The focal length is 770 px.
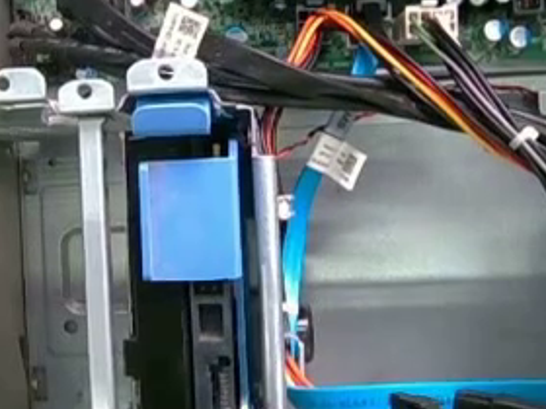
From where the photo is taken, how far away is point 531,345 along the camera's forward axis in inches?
12.98

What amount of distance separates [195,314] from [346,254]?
0.161m

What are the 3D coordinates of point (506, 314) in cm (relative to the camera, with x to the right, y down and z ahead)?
(9.4, 4.4, 32.9)

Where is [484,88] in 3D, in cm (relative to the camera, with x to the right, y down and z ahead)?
(6.7, -3.8, 25.5)

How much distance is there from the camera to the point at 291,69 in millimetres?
238

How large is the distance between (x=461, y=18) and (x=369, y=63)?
0.059 meters

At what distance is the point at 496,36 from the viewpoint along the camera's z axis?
0.299 m

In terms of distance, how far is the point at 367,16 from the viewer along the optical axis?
0.274 m

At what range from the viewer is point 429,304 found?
0.328 metres

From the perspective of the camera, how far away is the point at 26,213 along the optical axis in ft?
1.041

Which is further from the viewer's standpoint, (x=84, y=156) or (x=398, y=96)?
(x=398, y=96)

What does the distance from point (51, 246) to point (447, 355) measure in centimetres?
17.0

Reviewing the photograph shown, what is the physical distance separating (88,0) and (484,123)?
0.443 feet

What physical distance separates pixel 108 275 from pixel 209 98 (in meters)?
0.045

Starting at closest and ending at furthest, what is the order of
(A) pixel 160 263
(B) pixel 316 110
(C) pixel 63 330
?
(A) pixel 160 263 → (B) pixel 316 110 → (C) pixel 63 330

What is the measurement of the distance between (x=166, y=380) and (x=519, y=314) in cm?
20.0

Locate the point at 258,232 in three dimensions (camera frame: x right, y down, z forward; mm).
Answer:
(-4, 6, 178)

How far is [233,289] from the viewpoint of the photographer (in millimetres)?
173

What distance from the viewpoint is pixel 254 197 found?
178 millimetres

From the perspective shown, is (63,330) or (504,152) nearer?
(504,152)

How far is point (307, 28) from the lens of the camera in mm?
263

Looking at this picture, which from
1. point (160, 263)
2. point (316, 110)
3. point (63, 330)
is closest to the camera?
point (160, 263)

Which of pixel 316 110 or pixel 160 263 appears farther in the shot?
pixel 316 110
